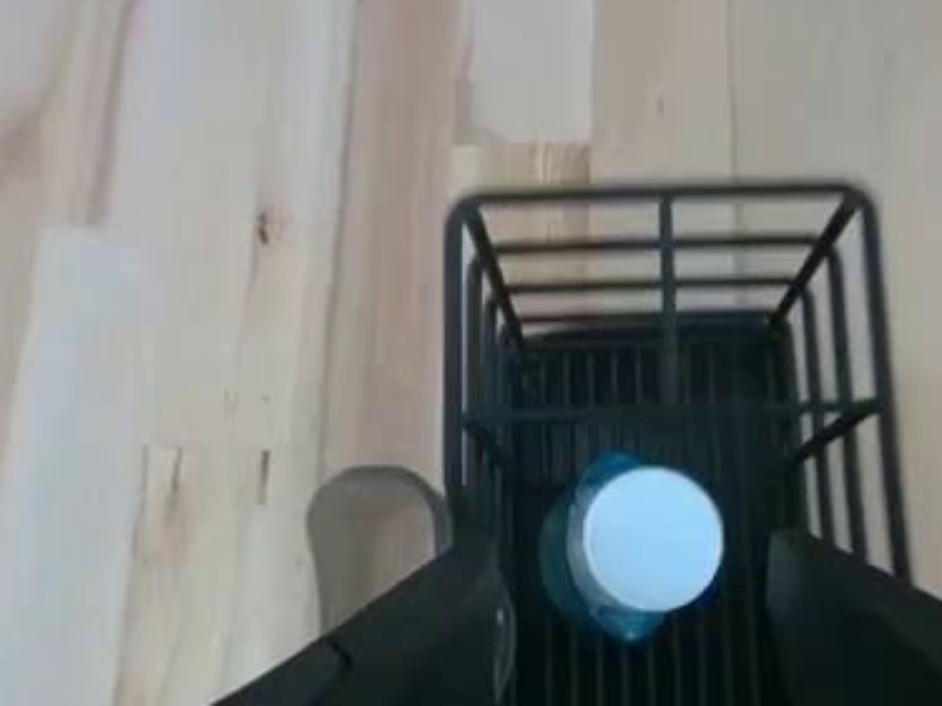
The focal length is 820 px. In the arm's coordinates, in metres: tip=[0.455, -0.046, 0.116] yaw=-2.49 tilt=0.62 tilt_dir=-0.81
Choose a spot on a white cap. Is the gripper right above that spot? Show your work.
White cap: at (654, 536)
Where the gripper would land: (642, 578)
Offset right in the image ≈ 0.002 m
Offset up in the image ≈ 0.007 m
Image right, in the arm's axes = (cos(yaw), sin(yaw)) = (cos(-2.49), sin(-2.49)) = (-0.795, -0.606)
Image up, in the arm's axes = (-sin(yaw), cos(yaw)) = (0.606, -0.795)
Move = offset right × image right + offset up × image up = 0.002 × (-0.795, -0.606) + 0.007 × (0.606, -0.795) = (0.003, -0.007) m
New position = tip + move = (0.455, -0.046) + (0.003, -0.007) = (0.458, -0.053) m
Length of the move = √(0.003² + (-0.007)²) = 0.008 m
Lined up (within 0.02 m)? 0.008 < 0.02, so yes
